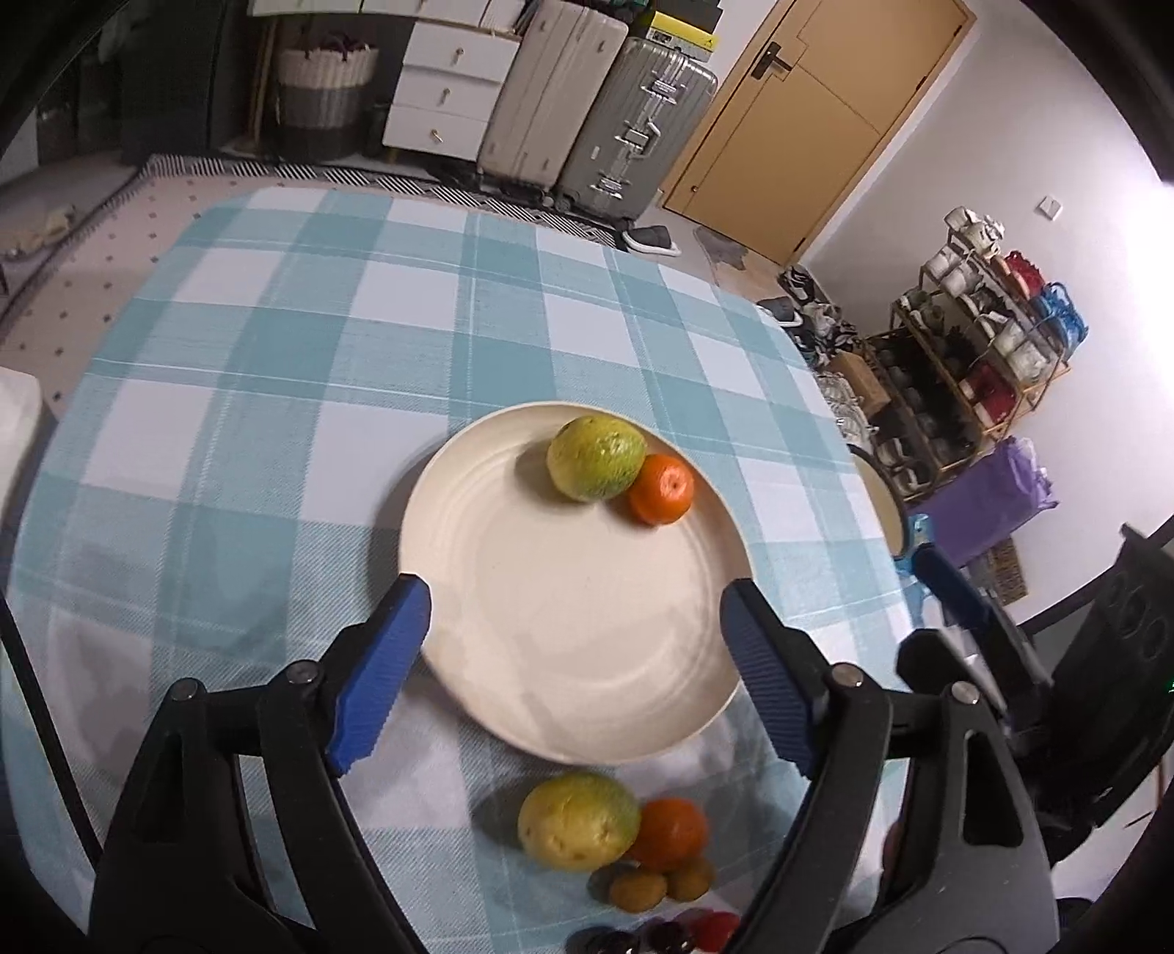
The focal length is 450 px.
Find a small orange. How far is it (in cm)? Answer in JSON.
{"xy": [662, 492], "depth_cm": 24.9}
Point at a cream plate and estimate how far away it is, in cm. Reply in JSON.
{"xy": [577, 634], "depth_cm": 21.5}
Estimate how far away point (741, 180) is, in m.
1.82
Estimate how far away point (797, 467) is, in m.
0.38
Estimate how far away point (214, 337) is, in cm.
21.6
